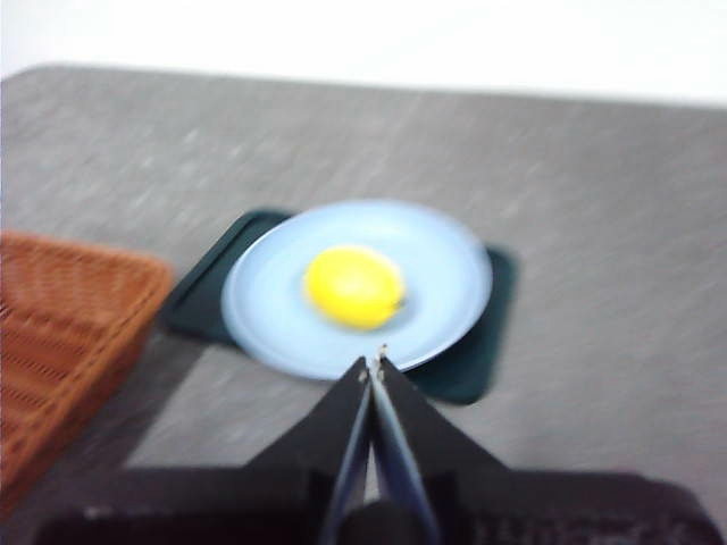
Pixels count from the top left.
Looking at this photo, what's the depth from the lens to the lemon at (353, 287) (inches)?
13.8 inches
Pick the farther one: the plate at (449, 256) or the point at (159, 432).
The plate at (449, 256)
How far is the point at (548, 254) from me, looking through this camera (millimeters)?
450 millimeters
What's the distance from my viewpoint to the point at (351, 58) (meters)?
0.745 meters
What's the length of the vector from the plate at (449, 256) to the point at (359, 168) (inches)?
8.2 inches
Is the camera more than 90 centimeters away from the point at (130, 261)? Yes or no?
No
